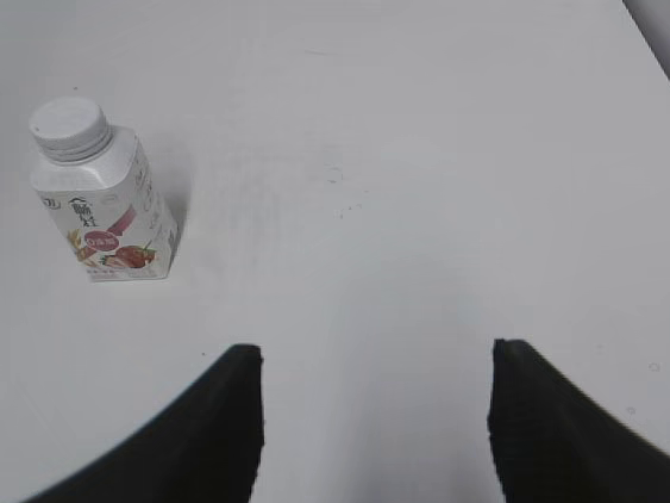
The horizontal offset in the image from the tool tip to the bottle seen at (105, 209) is 0.163 meters to the left.
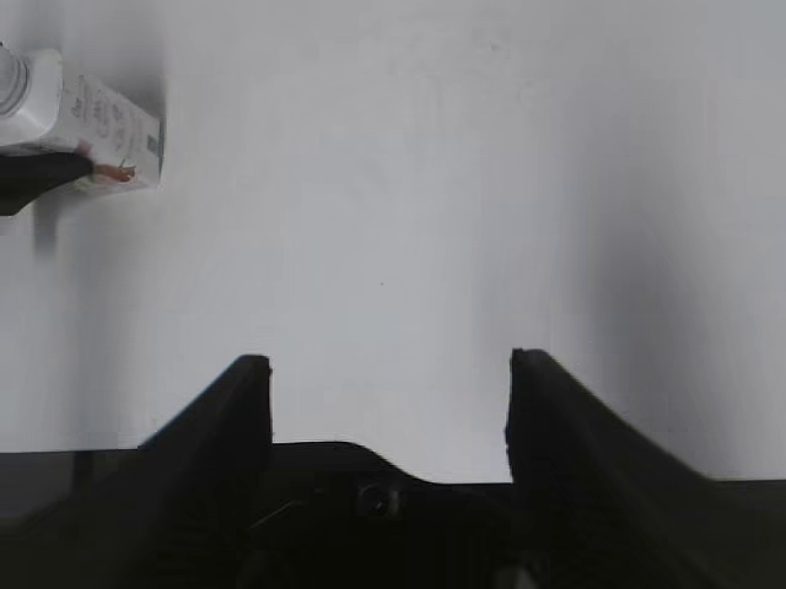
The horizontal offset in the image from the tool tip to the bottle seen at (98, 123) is 0.172 meters to the left.
